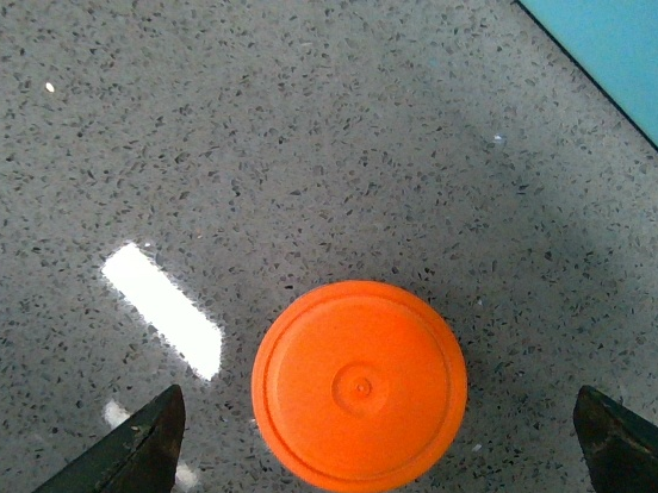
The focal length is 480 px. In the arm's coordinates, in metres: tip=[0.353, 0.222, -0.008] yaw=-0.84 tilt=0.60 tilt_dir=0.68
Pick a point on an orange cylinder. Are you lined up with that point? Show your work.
Orange cylinder: pixel (360, 386)
Going straight down, the gripper lands at: (368, 398)
Gap right in the image: about -0.002 m
Gap up in the image: about 0.003 m
Image right, in the arm's axes = (cos(yaw), sin(yaw)) = (cos(-0.84), sin(-0.84)) = (0.667, -0.745)
Image up, in the arm's axes = (-sin(yaw), cos(yaw)) = (0.745, 0.667)
Move = gap right * image right + gap up * image up = -0.002 * (0.667, -0.745) + 0.003 * (0.745, 0.667) = (0.001, 0.003) m
Goal = tip + move = (0.353, 0.222) + (0.001, 0.003) = (0.354, 0.225) m
Length of the move = sqrt(0.001^2 + 0.003^2) = 0.003 m
Lined up (within 0.02 m)? 0.003 < 0.02, so yes
